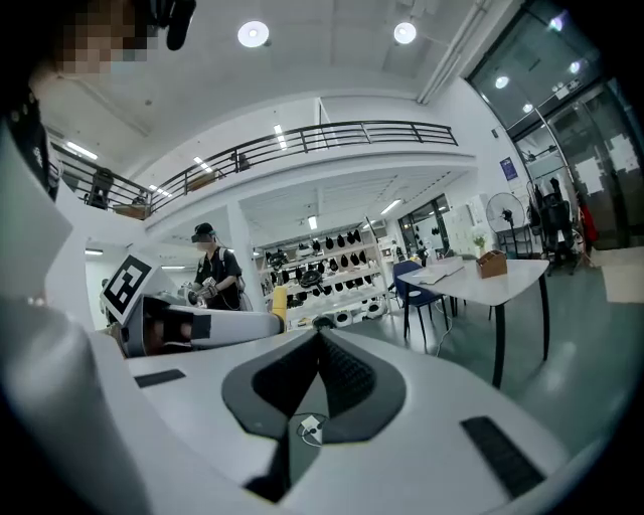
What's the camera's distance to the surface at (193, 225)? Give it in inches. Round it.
103 in

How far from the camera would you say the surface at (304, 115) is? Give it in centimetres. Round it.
377 cm

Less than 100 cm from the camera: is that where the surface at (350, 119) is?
no

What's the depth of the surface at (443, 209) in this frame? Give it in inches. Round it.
161 in

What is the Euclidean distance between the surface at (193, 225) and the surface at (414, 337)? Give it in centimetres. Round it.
423 cm

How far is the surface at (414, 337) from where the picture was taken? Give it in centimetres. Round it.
143 cm

